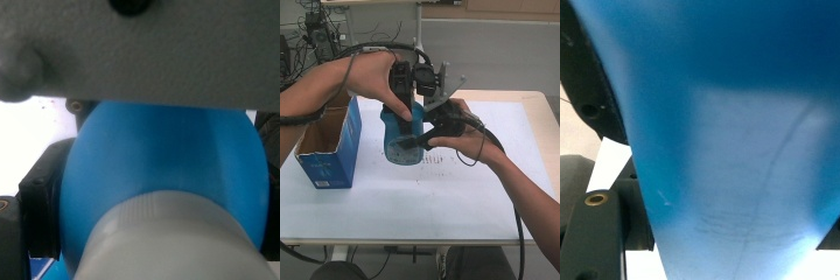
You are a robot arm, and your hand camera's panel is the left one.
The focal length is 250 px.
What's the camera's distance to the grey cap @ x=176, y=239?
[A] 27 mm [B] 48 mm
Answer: B
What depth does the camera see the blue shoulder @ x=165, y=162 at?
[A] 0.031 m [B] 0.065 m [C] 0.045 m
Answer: B
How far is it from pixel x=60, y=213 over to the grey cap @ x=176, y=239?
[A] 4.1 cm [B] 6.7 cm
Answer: A
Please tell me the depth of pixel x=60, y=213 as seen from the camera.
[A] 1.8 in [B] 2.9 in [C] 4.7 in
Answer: B
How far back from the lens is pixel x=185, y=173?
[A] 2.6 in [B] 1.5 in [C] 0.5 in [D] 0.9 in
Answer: A
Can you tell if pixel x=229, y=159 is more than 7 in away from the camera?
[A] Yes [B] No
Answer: B
